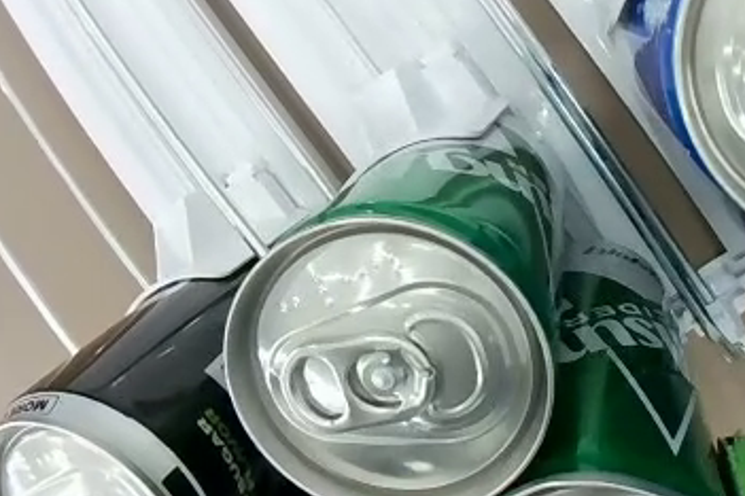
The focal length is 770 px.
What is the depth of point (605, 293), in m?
0.182
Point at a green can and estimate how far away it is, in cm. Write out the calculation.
Location: (391, 363)
Edges: (233, 315), (551, 328)
Span in the image = sqrt((551 - 233)**2 + (328 - 315)**2) = 318 px
Physical span ~ 4.8 cm
Distance from the camera = focal length * physical span / span in the image = 770 * 4.8 / 318 = 11.6 cm
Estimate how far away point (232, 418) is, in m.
0.146
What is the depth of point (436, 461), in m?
0.115
